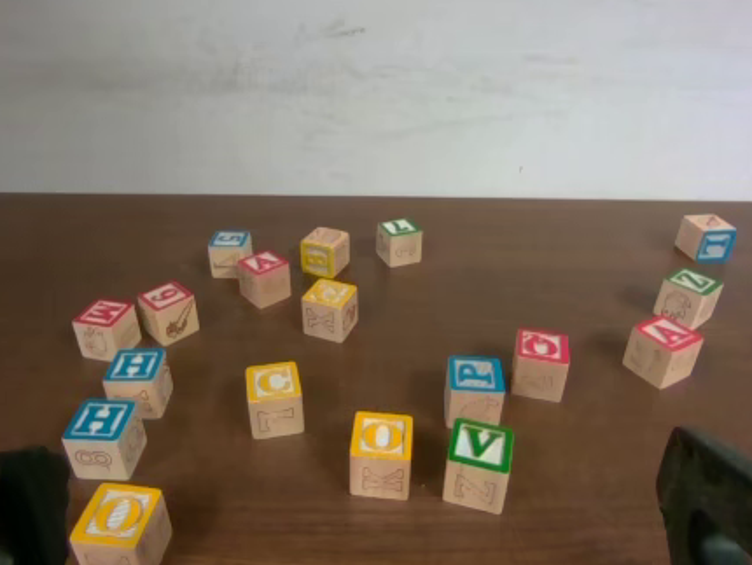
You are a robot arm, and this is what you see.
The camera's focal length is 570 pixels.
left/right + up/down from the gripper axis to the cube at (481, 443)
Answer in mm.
68 millimetres right, 128 millimetres down
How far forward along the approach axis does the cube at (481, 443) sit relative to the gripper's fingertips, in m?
0.145 metres
